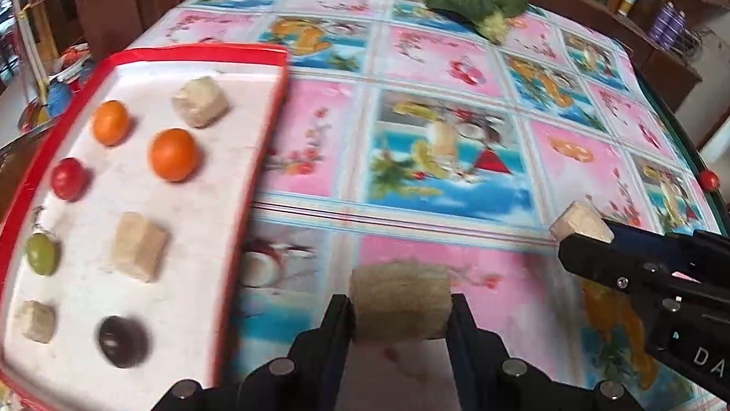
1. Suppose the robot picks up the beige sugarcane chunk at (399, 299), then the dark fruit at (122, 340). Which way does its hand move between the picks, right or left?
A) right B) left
B) left
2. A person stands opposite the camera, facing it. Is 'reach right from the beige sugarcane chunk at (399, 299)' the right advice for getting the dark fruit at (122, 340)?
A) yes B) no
A) yes
